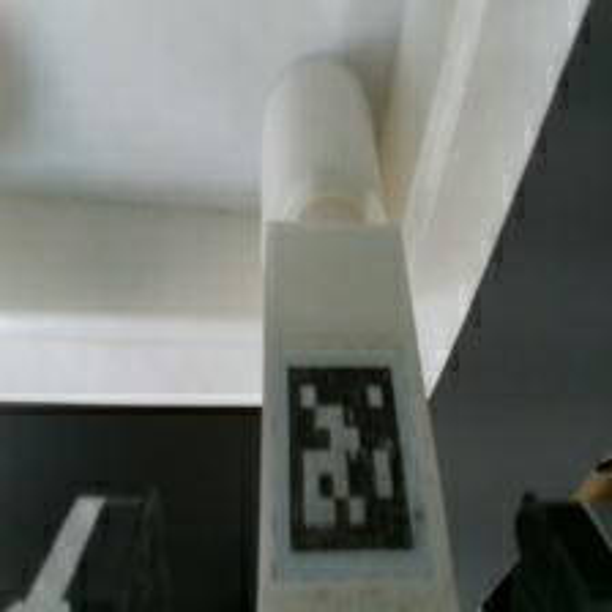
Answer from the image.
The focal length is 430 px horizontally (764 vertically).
Has the surface at (397,88) got more than 7.9 centimetres of space between it and the camera? (yes/no)
Answer:
yes
What depth would a depth sensor at the camera report for the surface at (285,239)?
Answer:
9.4 centimetres
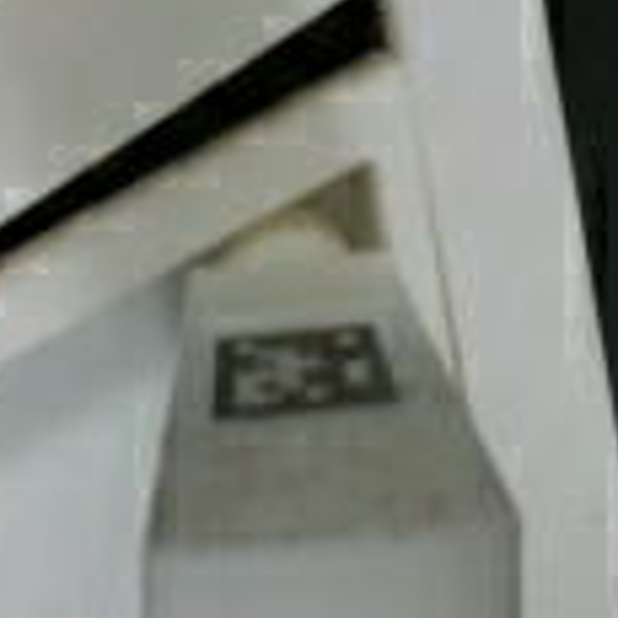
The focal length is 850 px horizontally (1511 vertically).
Has the surface at (513,577) got more than 4.9 centimetres of space between it and the camera? (yes/no)
Answer:
yes
What depth would a depth sensor at the camera report for the surface at (609,362)?
Answer:
15.7 centimetres
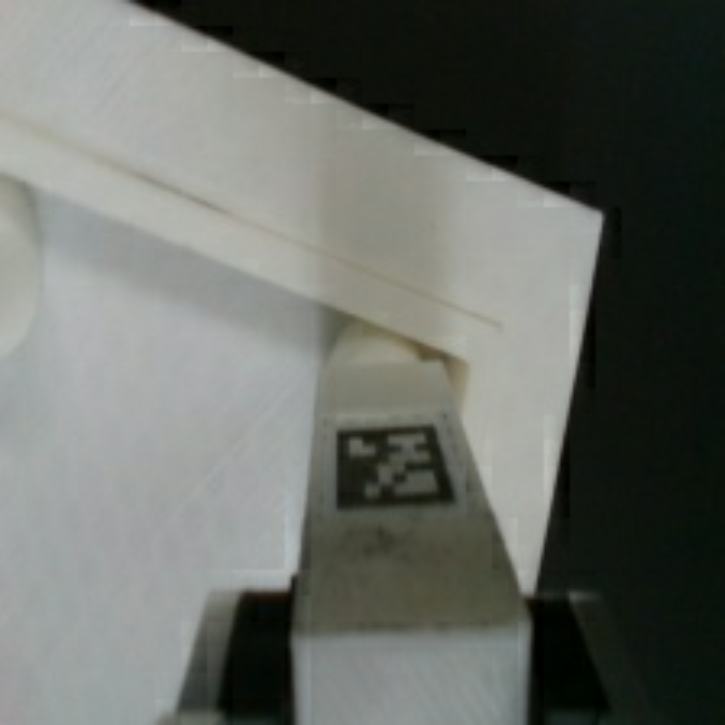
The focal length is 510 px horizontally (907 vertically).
Has the surface at (493,50) got more than 10 centimetres of space between it and the camera? (yes/no)
Answer:
yes
What depth would a depth sensor at the camera report for the surface at (205,503)?
Answer:
15.9 centimetres
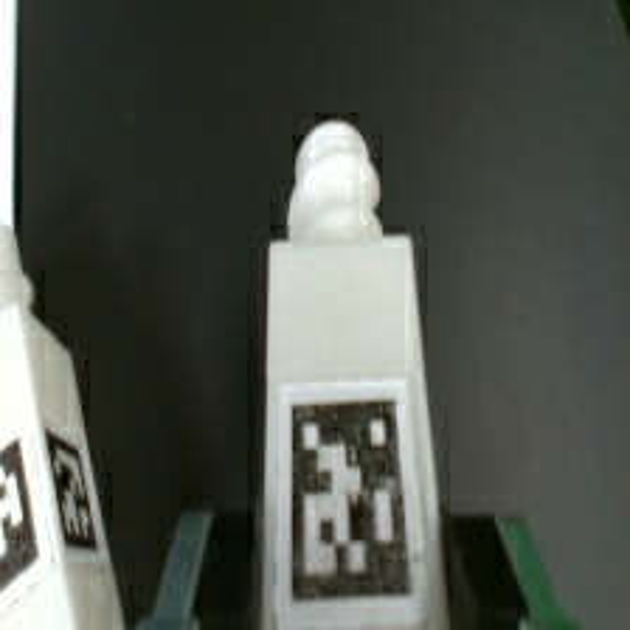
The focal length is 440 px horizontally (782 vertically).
Has the surface at (21,57) got more than 10 centimetres of space between it and the camera? (yes/no)
Answer:
yes
What depth would a depth sensor at the camera report for the surface at (395,125)?
Answer:
17.7 centimetres
